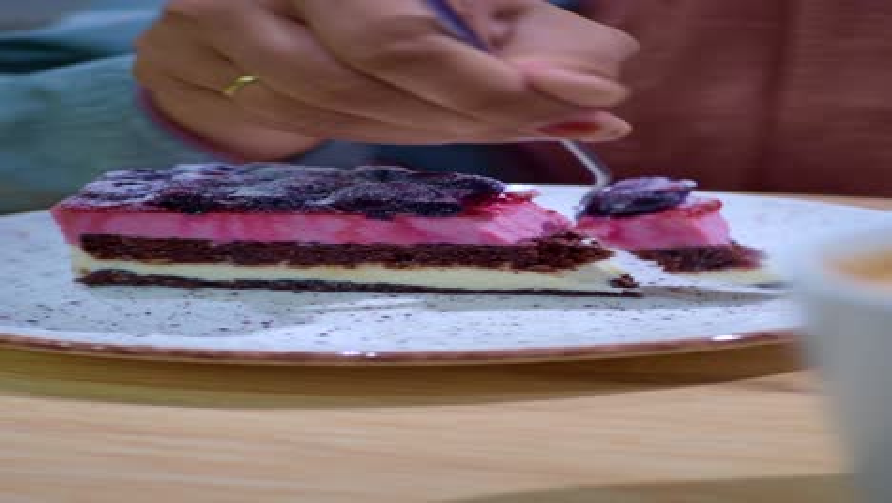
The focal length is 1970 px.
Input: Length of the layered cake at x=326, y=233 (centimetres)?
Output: Roughly 11.0 cm at its longest.
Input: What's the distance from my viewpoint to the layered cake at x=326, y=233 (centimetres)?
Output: The depth is 39.0 cm.
